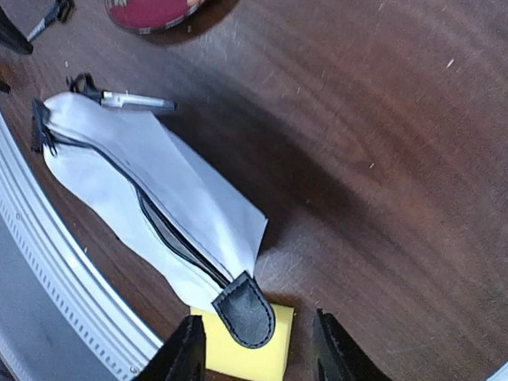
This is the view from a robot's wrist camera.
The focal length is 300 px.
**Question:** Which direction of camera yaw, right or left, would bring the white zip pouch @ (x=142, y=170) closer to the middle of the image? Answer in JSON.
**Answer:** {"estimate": "left"}

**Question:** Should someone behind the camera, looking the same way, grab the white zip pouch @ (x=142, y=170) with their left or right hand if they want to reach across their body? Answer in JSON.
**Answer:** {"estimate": "right"}

